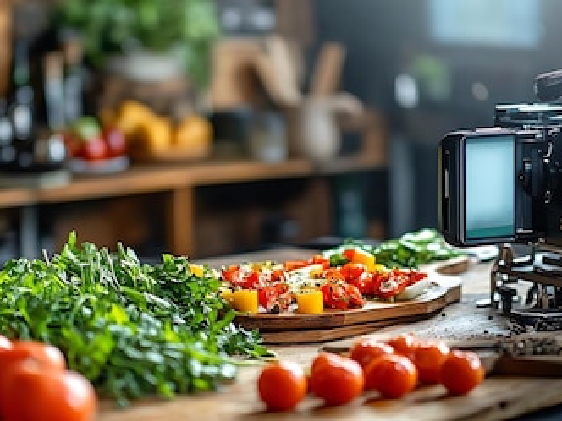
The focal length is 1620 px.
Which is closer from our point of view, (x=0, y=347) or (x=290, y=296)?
(x=0, y=347)

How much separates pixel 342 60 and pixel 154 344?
4388 millimetres

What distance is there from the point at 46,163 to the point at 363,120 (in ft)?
4.96

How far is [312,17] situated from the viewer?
6.83 m

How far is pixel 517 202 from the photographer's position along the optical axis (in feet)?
9.99

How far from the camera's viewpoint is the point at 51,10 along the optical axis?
19.7 feet

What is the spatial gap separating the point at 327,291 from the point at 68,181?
274 cm

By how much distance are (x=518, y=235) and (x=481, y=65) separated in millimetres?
3292

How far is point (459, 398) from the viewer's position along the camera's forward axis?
2.50 metres

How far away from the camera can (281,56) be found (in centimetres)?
649

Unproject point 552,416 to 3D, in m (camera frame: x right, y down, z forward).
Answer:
(0.43, 0.33, 2.56)

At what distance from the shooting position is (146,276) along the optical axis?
287cm

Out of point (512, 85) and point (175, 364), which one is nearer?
point (175, 364)

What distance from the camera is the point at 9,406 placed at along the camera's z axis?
217 cm

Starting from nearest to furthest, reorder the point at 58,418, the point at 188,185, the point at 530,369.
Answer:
the point at 58,418, the point at 530,369, the point at 188,185

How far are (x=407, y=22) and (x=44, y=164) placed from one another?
182 centimetres

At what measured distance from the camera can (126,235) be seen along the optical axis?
20.1 feet

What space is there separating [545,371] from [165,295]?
0.69 m

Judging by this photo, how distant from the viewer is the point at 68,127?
5.86 m

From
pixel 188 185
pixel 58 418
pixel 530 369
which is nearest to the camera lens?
pixel 58 418

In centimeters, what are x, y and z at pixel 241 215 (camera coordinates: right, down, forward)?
(-16, 2, 655)

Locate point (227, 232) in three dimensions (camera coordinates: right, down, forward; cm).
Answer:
(-21, 9, 652)

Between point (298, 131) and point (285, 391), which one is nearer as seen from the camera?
point (285, 391)
